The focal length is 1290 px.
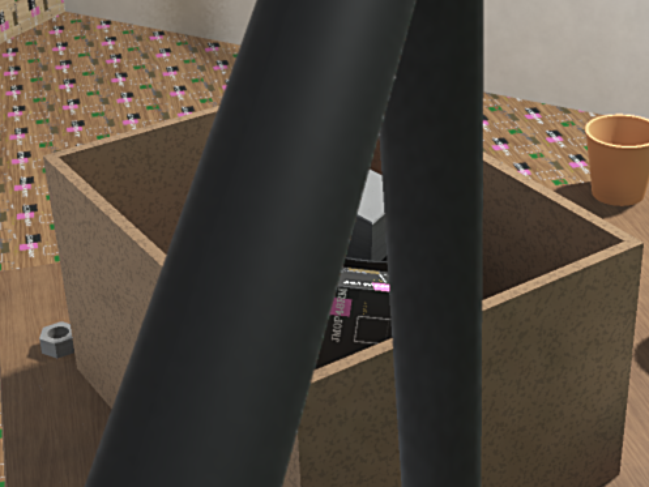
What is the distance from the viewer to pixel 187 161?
1158mm

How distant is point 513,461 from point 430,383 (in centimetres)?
39.5

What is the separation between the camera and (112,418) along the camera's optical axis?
0.285 m

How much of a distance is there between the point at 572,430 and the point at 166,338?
740 millimetres

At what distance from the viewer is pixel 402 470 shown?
64.9cm

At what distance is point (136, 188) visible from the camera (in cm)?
114.1

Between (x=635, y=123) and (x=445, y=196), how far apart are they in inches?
39.03

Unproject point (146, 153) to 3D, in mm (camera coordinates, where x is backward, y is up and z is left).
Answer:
(-1131, 79, 155)

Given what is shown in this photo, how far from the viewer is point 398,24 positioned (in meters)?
0.340

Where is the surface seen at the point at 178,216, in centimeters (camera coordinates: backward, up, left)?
(-117.8, 2.5, 13.3)

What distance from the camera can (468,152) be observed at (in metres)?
0.498

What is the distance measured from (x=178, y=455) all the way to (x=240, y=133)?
0.270 ft

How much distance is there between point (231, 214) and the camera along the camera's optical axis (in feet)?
0.976

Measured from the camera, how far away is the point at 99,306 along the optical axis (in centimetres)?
108.1
